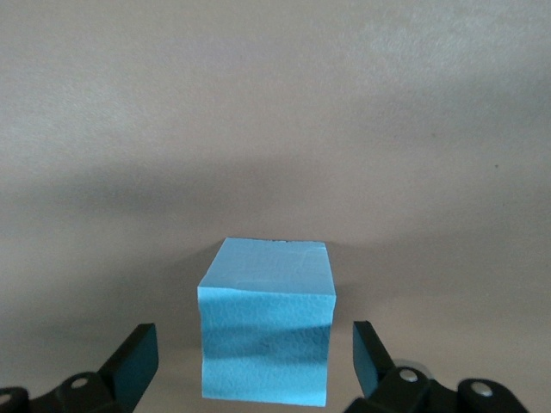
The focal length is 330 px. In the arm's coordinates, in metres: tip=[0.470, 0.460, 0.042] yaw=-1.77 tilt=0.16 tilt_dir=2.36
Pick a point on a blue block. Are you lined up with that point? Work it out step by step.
Blue block: pixel (264, 320)
Where the gripper would land: (255, 329)
Offset right in the image ~ 0.006 m
Offset up in the image ~ 0.016 m
Image right, in the arm's axes = (cos(yaw), sin(yaw)) = (cos(-1.77), sin(-1.77)) = (-0.198, -0.980)
Image up, in the arm's axes = (-sin(yaw), cos(yaw)) = (0.980, -0.198)
Move = offset right * image right + offset up * image up = 0.006 * (-0.198, -0.980) + 0.016 * (0.980, -0.198) = (0.014, -0.009) m
Goal = tip + move = (0.470, 0.460) + (0.014, -0.009) = (0.484, 0.451) m
Length of the move = sqrt(0.014**2 + (-0.009)**2) = 0.017 m
Lined up (within 0.02 m)? 0.017 < 0.02, so yes
